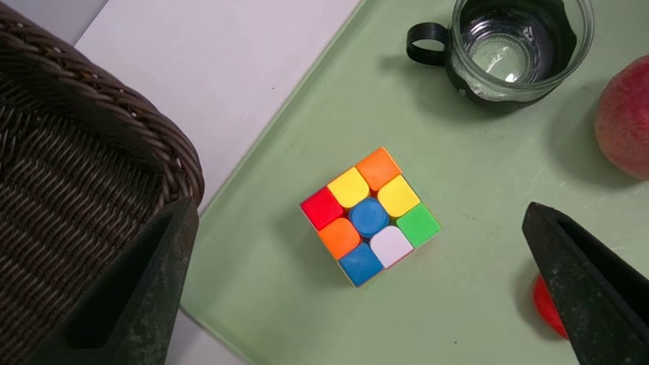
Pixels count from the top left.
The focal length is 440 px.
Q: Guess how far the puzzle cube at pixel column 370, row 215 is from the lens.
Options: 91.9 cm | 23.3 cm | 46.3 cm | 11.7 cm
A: 23.3 cm
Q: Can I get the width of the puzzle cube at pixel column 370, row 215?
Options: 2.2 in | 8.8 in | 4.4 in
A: 2.2 in
